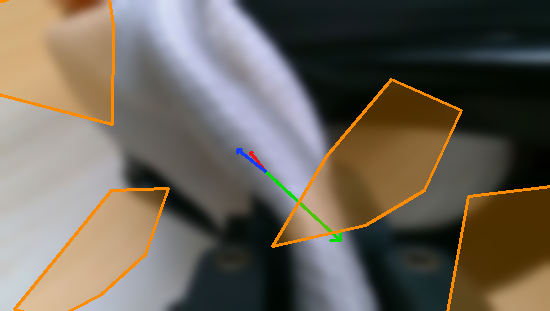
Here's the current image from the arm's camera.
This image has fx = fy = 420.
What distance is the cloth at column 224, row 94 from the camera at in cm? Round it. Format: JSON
{"answer_cm": 8}
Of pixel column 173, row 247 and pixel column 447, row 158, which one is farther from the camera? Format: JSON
{"answer": "pixel column 447, row 158"}
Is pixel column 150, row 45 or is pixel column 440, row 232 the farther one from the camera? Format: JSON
{"answer": "pixel column 440, row 232"}
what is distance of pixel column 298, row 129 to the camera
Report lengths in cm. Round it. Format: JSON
{"answer_cm": 9}
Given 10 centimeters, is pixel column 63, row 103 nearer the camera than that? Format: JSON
{"answer": false}
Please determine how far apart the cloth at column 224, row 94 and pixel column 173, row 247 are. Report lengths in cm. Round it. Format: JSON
{"answer_cm": 16}
